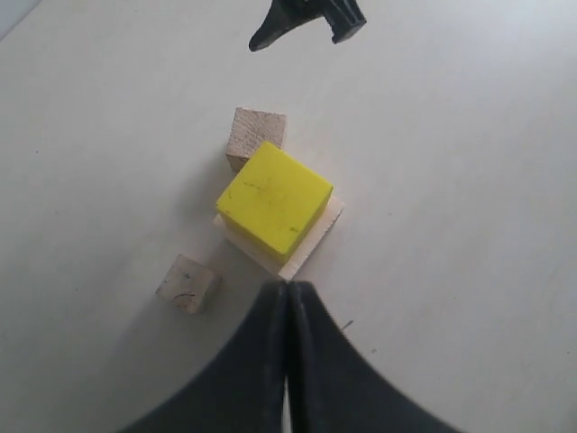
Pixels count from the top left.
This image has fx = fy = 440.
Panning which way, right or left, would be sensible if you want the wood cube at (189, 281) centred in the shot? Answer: left
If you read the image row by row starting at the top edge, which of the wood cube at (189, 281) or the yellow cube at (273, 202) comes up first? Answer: the yellow cube
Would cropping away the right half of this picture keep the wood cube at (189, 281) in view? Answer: yes
